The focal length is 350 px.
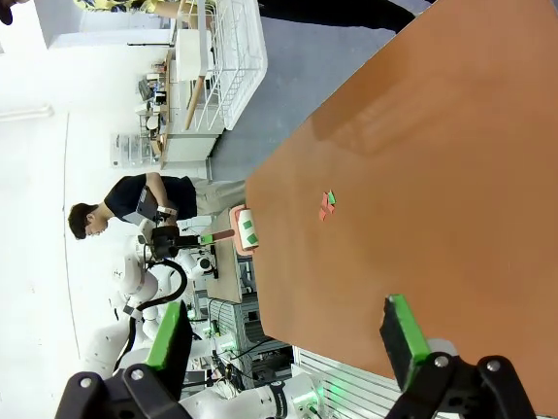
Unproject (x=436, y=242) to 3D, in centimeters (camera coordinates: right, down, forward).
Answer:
(23.9, 4.9, 49.8)

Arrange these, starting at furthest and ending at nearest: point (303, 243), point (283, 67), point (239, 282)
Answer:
point (283, 67) > point (239, 282) > point (303, 243)

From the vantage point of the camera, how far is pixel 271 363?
2.35 metres

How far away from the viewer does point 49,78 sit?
294.2 cm

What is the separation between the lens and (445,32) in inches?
17.21

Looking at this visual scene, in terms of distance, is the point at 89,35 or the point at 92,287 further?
the point at 92,287

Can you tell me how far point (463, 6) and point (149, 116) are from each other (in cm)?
375.1

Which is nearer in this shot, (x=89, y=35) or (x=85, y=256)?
(x=89, y=35)

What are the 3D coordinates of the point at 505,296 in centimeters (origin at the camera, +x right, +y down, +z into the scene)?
(29.2, 11.0, 37.8)

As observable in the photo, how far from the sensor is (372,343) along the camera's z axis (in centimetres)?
66.1

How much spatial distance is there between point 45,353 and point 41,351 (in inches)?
1.86

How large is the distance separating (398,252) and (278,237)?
57.2 cm

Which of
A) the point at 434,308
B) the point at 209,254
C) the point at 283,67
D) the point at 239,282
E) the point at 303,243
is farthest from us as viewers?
the point at 283,67

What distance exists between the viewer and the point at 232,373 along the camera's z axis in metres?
2.04

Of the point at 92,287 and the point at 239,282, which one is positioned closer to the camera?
the point at 239,282

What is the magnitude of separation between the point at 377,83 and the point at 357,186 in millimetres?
207

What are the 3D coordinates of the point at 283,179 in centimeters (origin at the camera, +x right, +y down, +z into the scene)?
(1.4, -8.9, 104.0)

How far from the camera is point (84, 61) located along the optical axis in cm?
295.7

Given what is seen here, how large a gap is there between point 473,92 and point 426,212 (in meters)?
0.20

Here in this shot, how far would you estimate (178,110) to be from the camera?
3.66m

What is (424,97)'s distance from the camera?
0.50m

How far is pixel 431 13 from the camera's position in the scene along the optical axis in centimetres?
45.4

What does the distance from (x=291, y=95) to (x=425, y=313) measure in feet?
7.96
